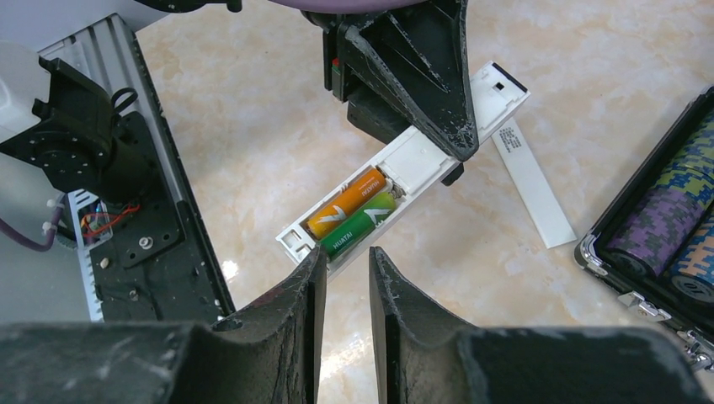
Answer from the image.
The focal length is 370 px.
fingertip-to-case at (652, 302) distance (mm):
254
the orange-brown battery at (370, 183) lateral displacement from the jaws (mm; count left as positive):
-10
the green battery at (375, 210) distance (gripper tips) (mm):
27
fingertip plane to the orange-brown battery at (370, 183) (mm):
37
